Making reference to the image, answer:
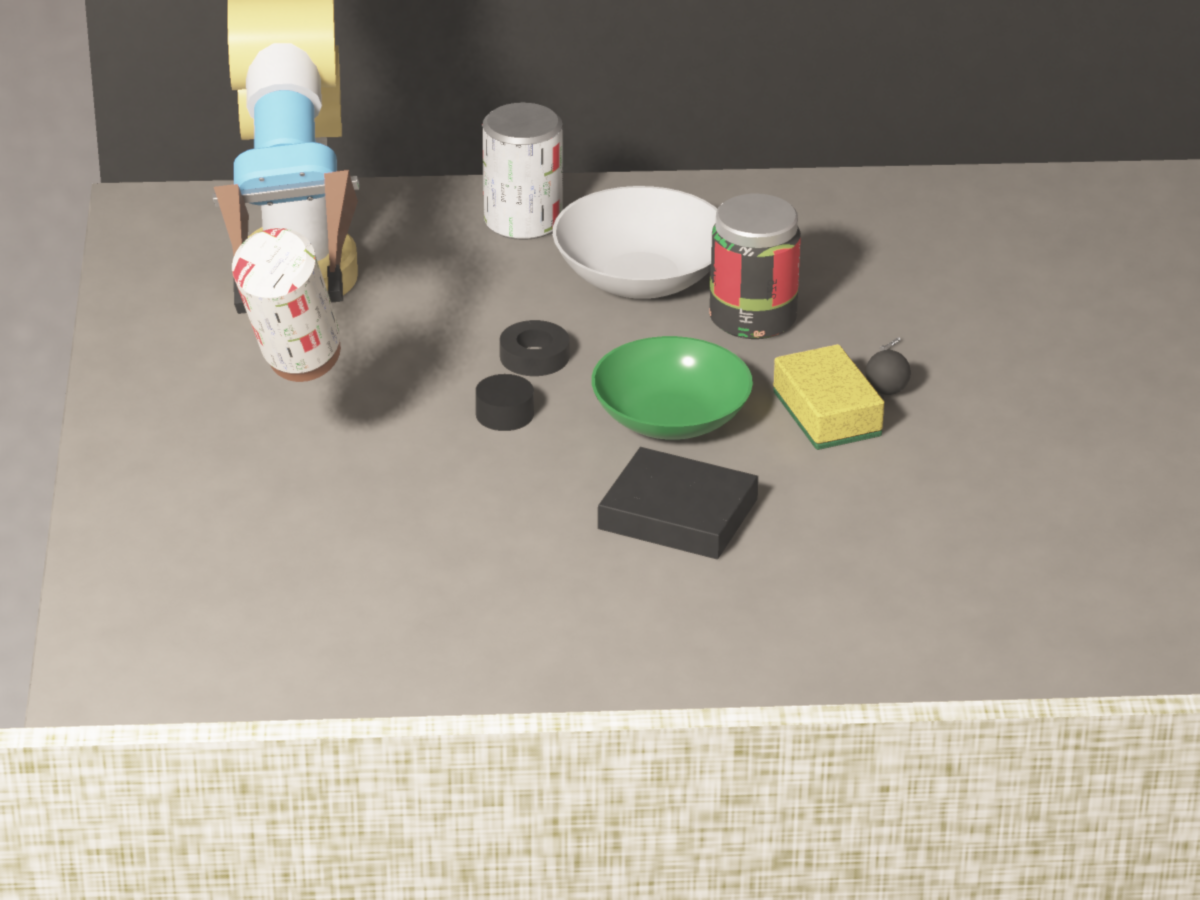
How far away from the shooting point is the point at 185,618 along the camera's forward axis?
9.287 ft

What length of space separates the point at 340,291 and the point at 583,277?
39.4 centimetres

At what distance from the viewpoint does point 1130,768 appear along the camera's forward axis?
8.021 ft

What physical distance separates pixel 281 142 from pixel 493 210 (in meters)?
0.407

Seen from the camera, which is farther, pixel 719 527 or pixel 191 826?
pixel 719 527

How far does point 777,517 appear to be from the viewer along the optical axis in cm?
294.8

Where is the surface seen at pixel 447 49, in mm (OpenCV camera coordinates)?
(-152, -400, 3518)

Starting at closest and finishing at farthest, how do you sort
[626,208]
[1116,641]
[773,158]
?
[1116,641], [626,208], [773,158]

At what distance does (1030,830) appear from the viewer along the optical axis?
8.114 feet

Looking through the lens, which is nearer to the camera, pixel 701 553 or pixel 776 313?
pixel 701 553

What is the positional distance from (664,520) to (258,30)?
0.539 metres

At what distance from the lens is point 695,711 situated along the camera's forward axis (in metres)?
2.417

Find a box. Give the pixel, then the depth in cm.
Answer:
(678, 502), 292.1 cm

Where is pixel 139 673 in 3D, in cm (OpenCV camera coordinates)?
(-36.3, 17.6, 277.3)

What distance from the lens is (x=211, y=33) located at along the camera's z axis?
11.462ft

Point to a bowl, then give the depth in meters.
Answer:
(637, 240), 3.289 meters

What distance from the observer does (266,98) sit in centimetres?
294.9

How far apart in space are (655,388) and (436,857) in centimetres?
73.9

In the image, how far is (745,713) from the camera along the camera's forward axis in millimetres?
2416
